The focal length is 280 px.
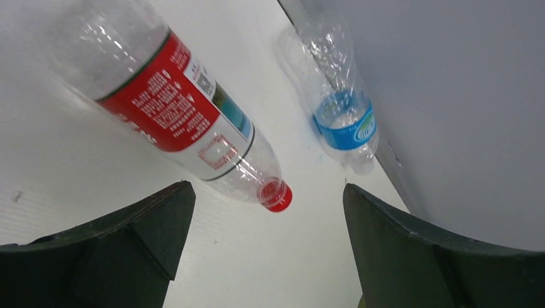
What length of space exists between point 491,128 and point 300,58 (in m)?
0.24

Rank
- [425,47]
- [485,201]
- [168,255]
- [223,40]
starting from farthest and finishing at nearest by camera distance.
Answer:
1. [485,201]
2. [425,47]
3. [223,40]
4. [168,255]

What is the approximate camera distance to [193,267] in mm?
282

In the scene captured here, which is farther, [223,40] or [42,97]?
[223,40]

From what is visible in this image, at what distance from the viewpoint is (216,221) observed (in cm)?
28.5

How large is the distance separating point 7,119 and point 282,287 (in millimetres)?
357

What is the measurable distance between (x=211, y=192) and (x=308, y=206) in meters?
0.16

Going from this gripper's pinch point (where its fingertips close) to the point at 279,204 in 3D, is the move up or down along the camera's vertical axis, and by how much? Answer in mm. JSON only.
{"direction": "down", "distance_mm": 31}

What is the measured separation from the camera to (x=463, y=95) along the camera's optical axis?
29.4 centimetres

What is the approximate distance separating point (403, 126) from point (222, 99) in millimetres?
321

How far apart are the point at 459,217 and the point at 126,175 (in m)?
0.65

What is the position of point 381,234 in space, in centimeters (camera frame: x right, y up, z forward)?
(3.5, -2.6, 9.3)

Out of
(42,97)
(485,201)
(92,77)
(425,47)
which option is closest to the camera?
(92,77)

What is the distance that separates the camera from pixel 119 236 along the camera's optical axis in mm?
81

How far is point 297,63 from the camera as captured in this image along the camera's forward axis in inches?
11.51

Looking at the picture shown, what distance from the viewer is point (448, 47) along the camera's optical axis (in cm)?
25.0

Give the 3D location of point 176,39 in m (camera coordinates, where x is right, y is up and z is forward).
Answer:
(-0.059, 0.069, 0.163)

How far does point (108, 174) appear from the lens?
20.5 cm

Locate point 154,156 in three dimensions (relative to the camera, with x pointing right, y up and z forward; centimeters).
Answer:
(-9.8, 0.1, 22.4)

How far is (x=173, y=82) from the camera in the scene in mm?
156

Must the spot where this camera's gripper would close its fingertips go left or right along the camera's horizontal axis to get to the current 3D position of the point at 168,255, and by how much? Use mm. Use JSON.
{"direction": "left", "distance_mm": 40}

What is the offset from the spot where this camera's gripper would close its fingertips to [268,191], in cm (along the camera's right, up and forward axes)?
(-0.2, -1.5, 10.3)

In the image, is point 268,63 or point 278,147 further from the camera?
point 278,147

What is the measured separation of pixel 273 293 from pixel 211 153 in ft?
0.92

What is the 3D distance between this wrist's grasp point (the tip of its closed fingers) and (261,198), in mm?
105

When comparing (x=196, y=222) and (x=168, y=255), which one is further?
(x=196, y=222)

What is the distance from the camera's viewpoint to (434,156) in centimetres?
44.8
